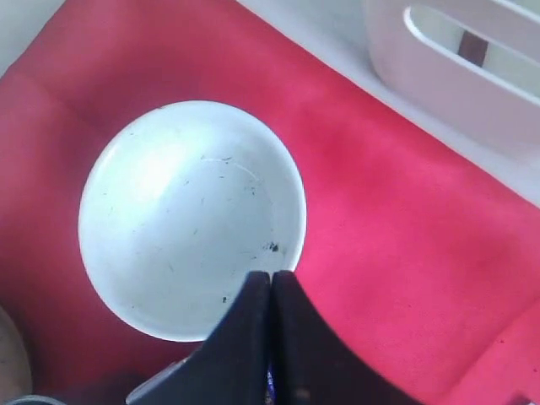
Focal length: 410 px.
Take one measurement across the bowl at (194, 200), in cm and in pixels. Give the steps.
Physical size ≈ 12.7 cm
Edge pixels: (95, 288), (281, 141)
Size in the image = √((281 - 95)² + (288 - 141)²) = 237 px
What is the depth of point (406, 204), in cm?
24.5
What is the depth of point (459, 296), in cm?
23.3
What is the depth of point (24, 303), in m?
0.288
